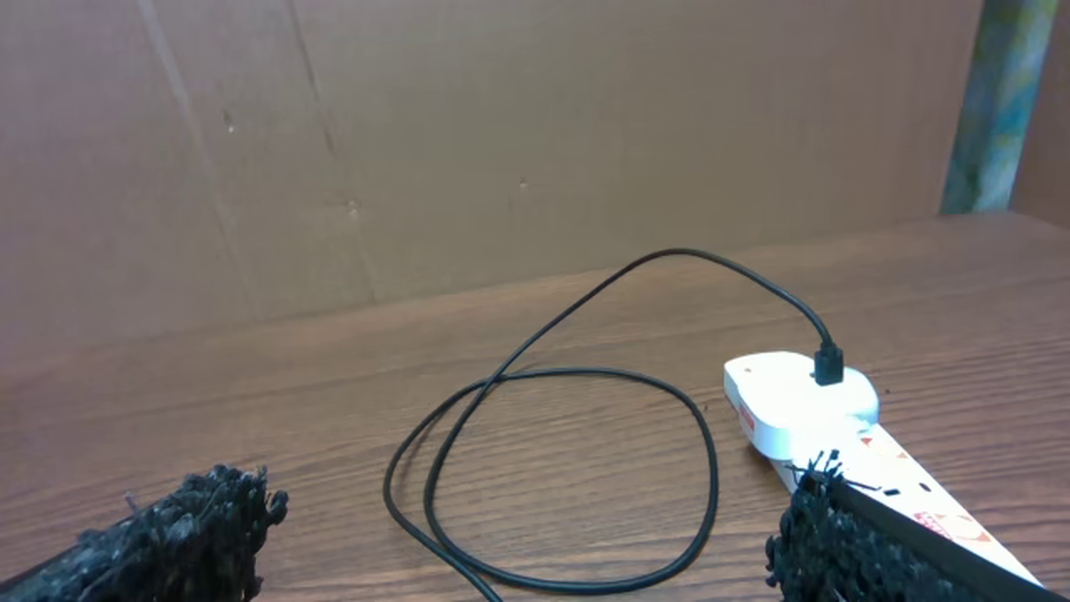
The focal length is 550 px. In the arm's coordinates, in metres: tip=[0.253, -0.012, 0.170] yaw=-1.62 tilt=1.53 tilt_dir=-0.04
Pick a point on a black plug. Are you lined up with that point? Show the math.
Black plug: at (830, 353)
Where the gripper would land if lowered vertically: below the picture
Error right in the picture ≈ 0.149 m
Error up in the picture ≈ 0.187 m
Picture right, in the arm's axes = (cos(yaw), sin(yaw)) = (cos(-1.62), sin(-1.62)) = (-0.049, -0.999)
Picture up, in the arm's axes = (-sin(yaw), cos(yaw)) = (0.999, -0.049)
Move = error right × picture right + error up × picture up = 0.149 × (-0.049, -0.999) + 0.187 × (0.999, -0.049) = (0.180, -0.158) m
Goal = tip + move = (0.253, -0.012) + (0.180, -0.158) = (0.433, -0.170) m
Length of the move = √(0.180² + (-0.158)²) = 0.240 m
Lined up (within 0.02 m)? 0.240 ≥ 0.02, so no
